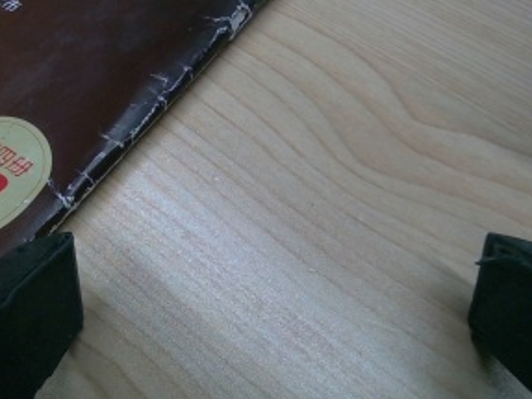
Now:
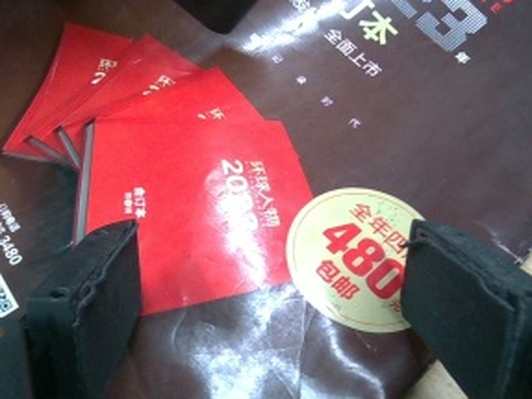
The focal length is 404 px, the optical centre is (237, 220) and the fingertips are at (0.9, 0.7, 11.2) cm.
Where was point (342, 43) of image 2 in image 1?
out of view
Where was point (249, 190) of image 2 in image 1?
out of view
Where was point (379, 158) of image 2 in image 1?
[4, 85]
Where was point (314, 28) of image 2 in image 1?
out of view
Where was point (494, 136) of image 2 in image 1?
[123, 37]
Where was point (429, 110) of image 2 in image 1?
[64, 28]
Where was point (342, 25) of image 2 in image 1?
out of view
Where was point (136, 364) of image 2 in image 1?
out of view
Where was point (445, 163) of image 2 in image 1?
[70, 74]
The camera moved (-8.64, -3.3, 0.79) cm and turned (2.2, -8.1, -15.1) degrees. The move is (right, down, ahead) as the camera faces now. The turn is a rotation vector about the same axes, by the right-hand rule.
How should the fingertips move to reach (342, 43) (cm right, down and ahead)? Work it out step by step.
Same point in image 1: out of view, so can't triangulate
Depth by eye: about 15.1 cm
Right of the camera = (x - centre x) * depth / focal length = (342 - 237) * 15.1 / 404 = 3.9 cm
Down from the camera = (y - centre y) * depth / focal length = (43 - 220) * 15.1 / 404 = -6.6 cm
Offset = (right, down, depth) - fingertips = (3.9, -6.6, 15.1) - (0.9, 0.7, 11.2) = (3.0, -7.3, 3.9) cm
Would closing now pinch that exact spot? no
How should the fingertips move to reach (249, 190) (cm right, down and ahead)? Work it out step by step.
Same point in image 1: out of view, so can't triangulate
Depth by eye: about 12.1 cm
Right of the camera = (x - centre x) * depth / focal length = (249 - 237) * 12.1 / 404 = 0.4 cm
Down from the camera = (y - centre y) * depth / focal length = (190 - 220) * 12.1 / 404 = -0.9 cm
Offset = (right, down, depth) - fingertips = (0.4, -0.9, 12.1) - (0.9, 0.7, 11.2) = (-0.5, -1.6, 0.9) cm
Would closing now pinch that exact spot? maybe
